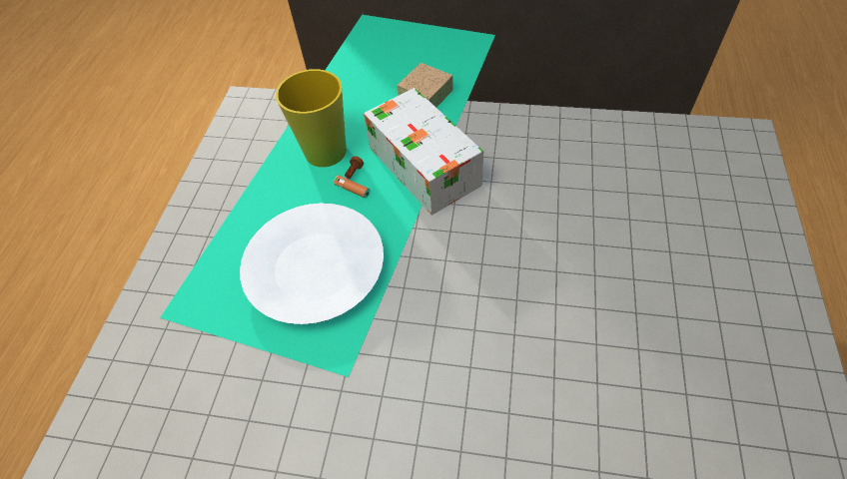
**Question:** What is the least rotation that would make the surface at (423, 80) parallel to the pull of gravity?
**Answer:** roughly 90°

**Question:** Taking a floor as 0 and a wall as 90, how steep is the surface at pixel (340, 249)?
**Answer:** roughly 0°

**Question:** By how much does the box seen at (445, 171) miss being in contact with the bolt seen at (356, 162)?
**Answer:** roughly 2.5 centimetres

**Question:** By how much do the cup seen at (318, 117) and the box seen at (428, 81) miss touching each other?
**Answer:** roughly 11.2 centimetres

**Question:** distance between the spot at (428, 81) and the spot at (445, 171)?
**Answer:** roughly 21.9 centimetres

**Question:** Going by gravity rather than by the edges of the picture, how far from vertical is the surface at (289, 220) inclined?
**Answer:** roughly 67°

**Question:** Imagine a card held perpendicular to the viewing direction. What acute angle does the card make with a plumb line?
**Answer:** roughly 55°

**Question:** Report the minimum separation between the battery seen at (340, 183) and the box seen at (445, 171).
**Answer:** roughly 4.3 centimetres

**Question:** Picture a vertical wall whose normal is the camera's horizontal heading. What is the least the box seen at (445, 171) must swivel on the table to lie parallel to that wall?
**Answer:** roughly 55°

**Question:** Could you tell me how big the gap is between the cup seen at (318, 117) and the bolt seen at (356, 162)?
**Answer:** roughly 1.7 centimetres

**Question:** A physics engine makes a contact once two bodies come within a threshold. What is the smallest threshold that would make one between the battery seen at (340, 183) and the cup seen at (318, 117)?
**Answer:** roughly 3.0 centimetres

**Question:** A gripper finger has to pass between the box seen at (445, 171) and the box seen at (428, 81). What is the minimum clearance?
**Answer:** roughly 2.7 centimetres

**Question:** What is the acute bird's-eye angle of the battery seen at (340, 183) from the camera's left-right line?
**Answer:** roughly 31°

